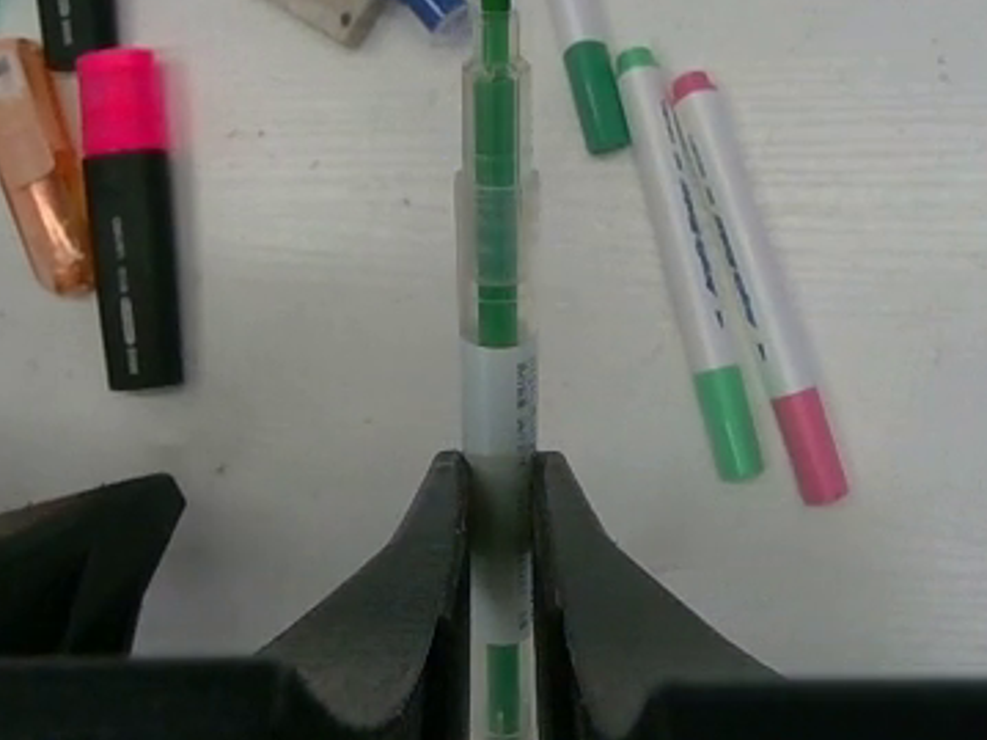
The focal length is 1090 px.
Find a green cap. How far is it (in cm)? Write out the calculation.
Pixel: (724, 403)
Endpoints: (715, 368), (743, 480)
Size in pixels = √((743 − 715)² + (480 − 368)²) = 115 px
Real size ≈ 3.1 cm
Depth = focal length × real size / size in pixels = 1090 × 3.1 / 115 = 29.4 cm
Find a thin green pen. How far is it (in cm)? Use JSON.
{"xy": [498, 188], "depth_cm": 12.3}
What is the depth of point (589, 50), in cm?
30.3
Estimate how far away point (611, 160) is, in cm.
30.9
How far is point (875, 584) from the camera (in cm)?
28.9
